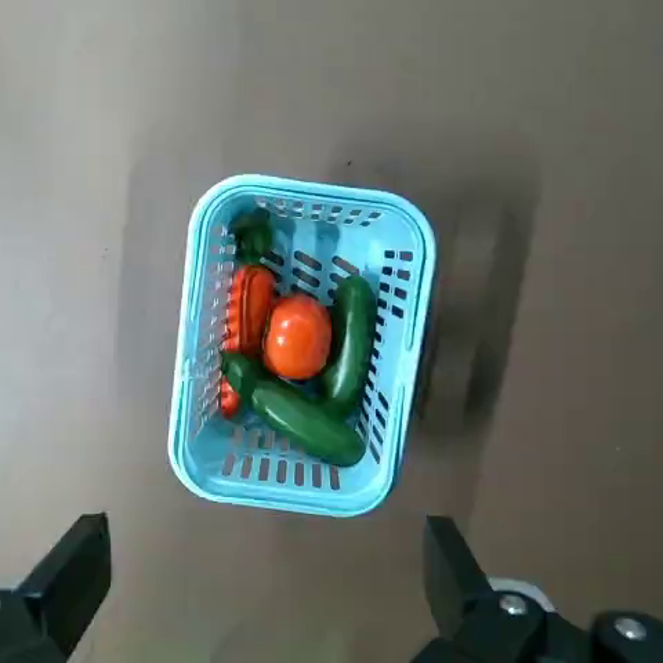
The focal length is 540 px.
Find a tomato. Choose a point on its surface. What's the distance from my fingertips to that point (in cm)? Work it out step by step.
Where the fingertips would meet: pixel (270, 521), depth ≈ 15.6 cm
Tomato: pixel (299, 339), depth ≈ 51.4 cm
Forward = object depth - fingertip depth = 51.4 - 15.6 = 35.8 cm
Right of the fingertips ≈ 0.7 cm
Down from the fingertips ≈ -5.0 cm
Total distance = √(forward² + right² + down²) = √(35.8² + 0.7² + (-5.0)²) = 36.2 cm
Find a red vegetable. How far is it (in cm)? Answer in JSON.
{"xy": [246, 312], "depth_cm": 54.4}
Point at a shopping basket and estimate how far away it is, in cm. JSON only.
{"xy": [301, 491], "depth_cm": 47.0}
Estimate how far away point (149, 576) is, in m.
0.636
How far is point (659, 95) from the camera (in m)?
0.547
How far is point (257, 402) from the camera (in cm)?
52.3
